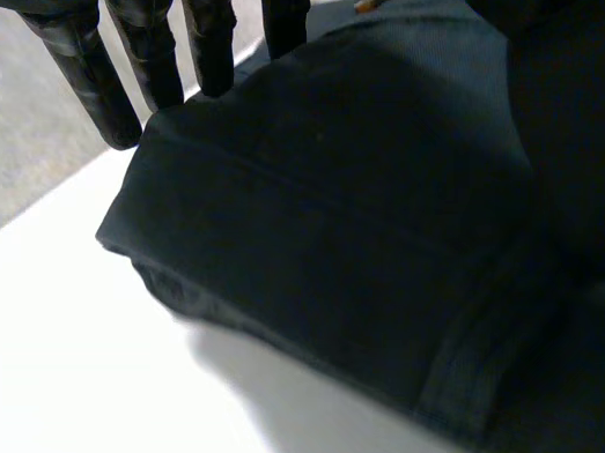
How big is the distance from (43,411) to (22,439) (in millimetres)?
14

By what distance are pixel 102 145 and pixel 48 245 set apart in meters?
0.26

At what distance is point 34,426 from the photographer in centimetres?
20.1

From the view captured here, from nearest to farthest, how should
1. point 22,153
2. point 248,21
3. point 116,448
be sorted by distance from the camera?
point 116,448 → point 22,153 → point 248,21

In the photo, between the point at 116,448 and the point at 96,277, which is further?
the point at 96,277

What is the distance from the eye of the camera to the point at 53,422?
198 millimetres

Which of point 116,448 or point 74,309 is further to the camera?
point 74,309

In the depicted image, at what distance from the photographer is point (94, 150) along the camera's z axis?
61.6 centimetres

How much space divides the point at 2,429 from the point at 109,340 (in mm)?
61

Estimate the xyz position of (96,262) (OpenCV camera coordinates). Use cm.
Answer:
(-14.1, 2.5, 30.9)

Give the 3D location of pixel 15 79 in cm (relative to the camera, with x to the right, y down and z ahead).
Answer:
(-34.7, -17.9, 55.2)

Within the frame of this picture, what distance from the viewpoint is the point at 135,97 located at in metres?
0.62

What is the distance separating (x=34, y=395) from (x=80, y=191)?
328 millimetres

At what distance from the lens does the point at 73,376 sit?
21.9 cm

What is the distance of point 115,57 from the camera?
1.965 ft

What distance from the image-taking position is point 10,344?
27.4 cm

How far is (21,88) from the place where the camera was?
55.7cm

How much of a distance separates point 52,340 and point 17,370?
0.075 feet

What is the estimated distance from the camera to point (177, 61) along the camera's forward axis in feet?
2.10

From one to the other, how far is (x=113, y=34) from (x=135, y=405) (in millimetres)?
550

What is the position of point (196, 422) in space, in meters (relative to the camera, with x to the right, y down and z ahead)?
(-0.040, 0.074, 0.167)

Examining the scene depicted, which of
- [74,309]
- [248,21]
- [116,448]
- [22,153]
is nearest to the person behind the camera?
[116,448]
